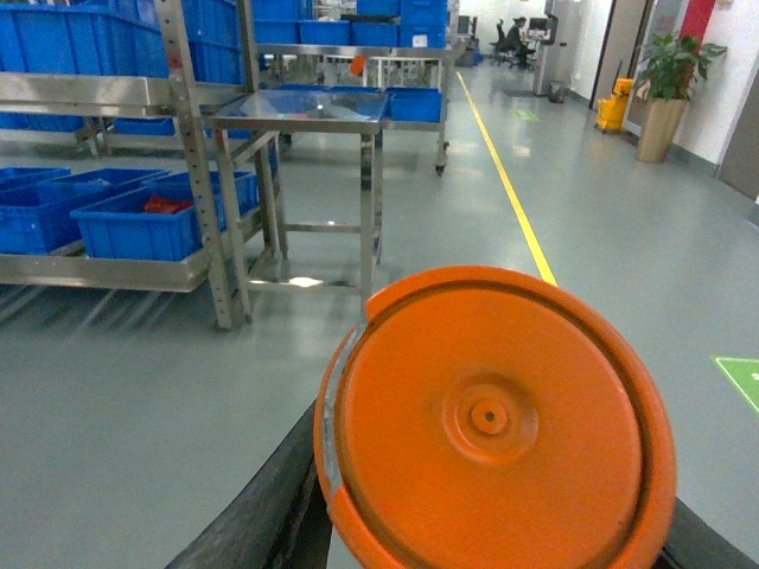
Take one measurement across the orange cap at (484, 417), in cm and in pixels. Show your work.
Actual size ~ 4.8 cm
Endpoints: (317, 417), (665, 417)
Apparent size = 665 - 317 = 348 px
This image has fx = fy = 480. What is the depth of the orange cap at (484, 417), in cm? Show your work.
Depth = focal length * actual size / apparent size = 480 * 4.8 / 348 = 6.6 cm
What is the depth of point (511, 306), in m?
0.067
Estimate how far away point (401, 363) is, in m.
0.069
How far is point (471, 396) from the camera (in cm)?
6.7
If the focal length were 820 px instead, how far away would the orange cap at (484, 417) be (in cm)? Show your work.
Depth = focal length * actual size / apparent size = 820 * 4.8 / 348 = 11.3 cm
